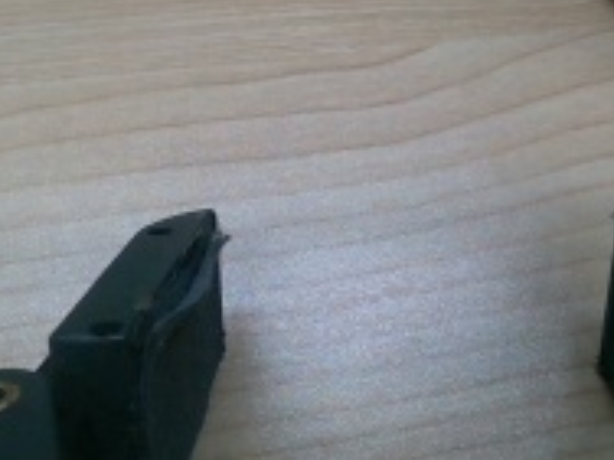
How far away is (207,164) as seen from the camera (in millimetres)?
126

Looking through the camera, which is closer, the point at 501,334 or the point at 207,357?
the point at 207,357

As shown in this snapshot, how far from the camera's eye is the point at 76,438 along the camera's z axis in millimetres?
68

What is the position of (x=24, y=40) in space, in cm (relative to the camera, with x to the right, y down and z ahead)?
(-5.5, -3.7, 14.3)

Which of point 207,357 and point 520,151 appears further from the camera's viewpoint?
point 520,151

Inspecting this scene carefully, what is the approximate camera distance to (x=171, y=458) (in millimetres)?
74

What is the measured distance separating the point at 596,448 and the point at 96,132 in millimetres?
98

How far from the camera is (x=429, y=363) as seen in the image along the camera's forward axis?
0.11 metres

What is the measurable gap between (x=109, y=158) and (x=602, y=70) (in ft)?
0.31

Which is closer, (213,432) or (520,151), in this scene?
(213,432)

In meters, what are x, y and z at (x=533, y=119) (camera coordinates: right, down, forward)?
(0.042, -0.020, 0.128)

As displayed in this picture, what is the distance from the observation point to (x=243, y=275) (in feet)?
0.38

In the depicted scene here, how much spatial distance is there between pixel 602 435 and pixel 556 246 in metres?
0.03

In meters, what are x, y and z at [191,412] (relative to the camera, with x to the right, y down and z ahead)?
(-0.013, 0.020, 0.080)

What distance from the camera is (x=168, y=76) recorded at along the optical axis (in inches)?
5.38

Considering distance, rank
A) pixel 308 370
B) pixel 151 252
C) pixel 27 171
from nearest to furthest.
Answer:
pixel 151 252 → pixel 308 370 → pixel 27 171

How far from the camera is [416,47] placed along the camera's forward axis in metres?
0.14

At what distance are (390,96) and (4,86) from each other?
7.3 cm

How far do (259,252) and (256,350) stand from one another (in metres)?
0.02

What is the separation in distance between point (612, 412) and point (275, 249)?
5.7 cm

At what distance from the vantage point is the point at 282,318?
0.11 metres

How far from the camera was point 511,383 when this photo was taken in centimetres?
10.4

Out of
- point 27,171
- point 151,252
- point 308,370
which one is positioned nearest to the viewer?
point 151,252
